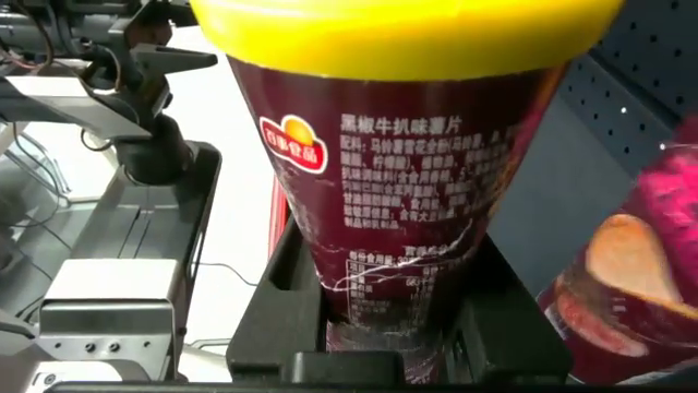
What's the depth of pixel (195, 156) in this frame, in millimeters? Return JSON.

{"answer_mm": 523}

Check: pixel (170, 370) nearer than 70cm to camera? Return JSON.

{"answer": true}

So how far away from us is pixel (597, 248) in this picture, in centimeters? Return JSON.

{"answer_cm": 16.1}

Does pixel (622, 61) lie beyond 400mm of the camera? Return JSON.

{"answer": false}

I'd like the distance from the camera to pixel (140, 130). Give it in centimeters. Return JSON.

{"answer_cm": 41.6}

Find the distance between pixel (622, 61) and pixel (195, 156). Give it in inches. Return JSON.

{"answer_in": 20.1}

